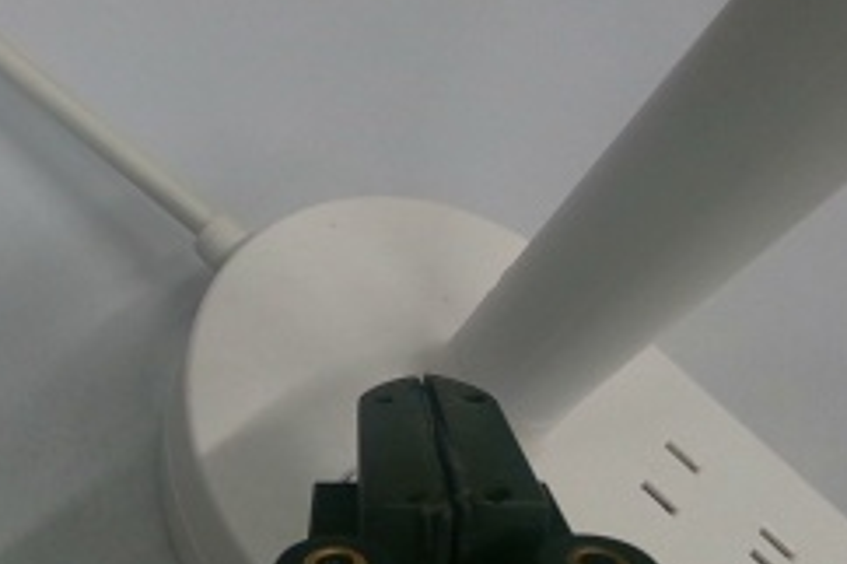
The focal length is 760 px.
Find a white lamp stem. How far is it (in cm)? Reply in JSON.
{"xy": [831, 57], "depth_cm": 6.8}
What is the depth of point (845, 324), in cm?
25.1
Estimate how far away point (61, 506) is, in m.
0.132
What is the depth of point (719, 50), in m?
0.075
